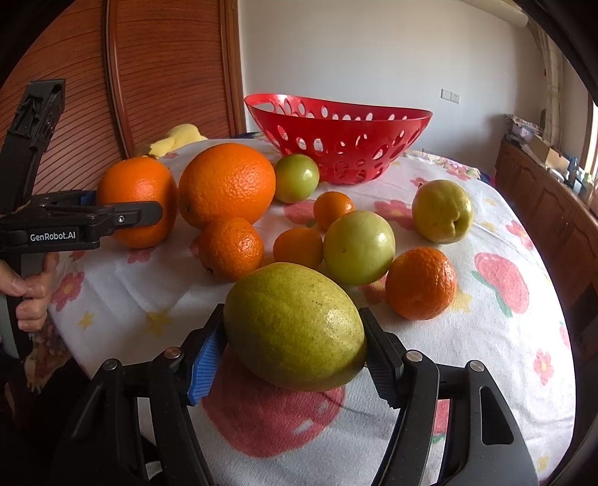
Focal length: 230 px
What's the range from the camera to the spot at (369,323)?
Approx. 3.7 inches
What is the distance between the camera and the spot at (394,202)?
Approx. 9.5 inches
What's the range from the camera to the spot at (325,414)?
Approx. 3.7 inches
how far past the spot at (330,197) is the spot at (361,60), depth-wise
Approx. 46.6 inches
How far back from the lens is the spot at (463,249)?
Approx. 7.1 inches
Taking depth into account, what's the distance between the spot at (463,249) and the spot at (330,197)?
Approx. 5.6 inches
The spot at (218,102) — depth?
Approx. 40.5 inches
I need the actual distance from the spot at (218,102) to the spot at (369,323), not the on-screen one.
Approx. 51.9 inches
